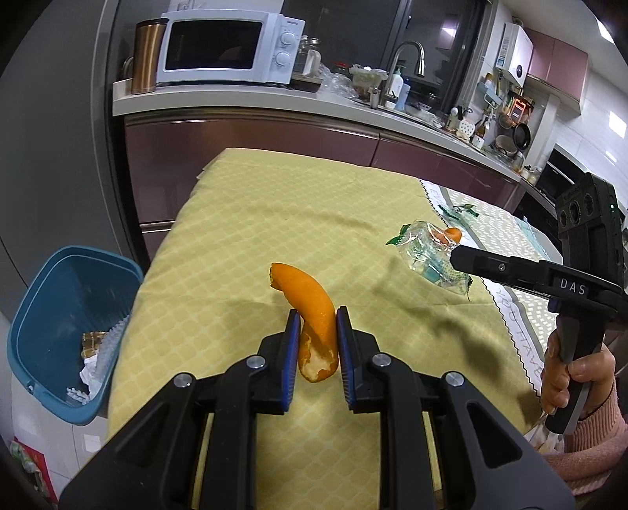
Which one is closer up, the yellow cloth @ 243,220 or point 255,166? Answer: the yellow cloth @ 243,220
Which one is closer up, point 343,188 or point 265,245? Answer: point 265,245
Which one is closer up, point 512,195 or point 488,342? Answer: point 488,342
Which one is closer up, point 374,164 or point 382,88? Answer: point 374,164
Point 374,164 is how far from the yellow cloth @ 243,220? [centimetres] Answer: 63.1 centimetres
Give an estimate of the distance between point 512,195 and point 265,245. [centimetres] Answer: 187.7 centimetres
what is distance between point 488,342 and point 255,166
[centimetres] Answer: 36.7 centimetres
